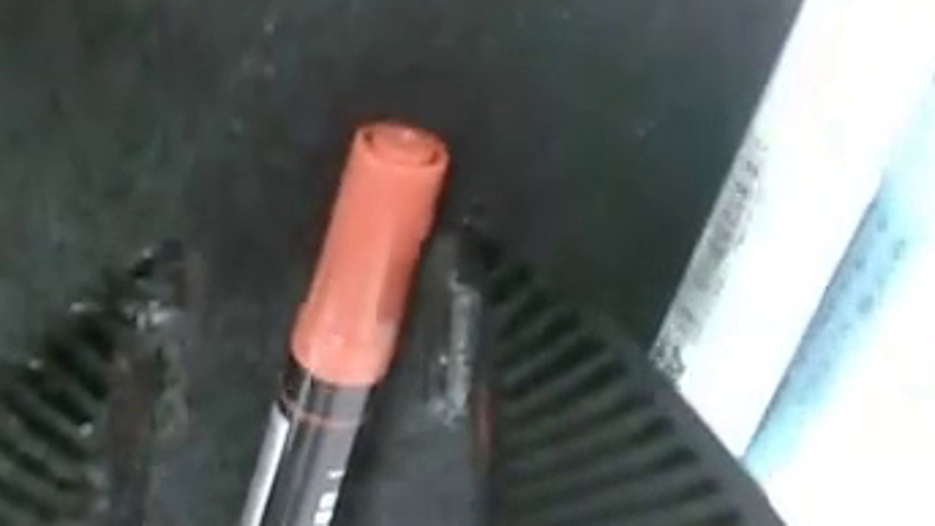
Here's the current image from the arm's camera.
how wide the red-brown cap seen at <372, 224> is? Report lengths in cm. 1.0 cm
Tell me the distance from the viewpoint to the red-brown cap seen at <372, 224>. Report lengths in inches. 4.8 in
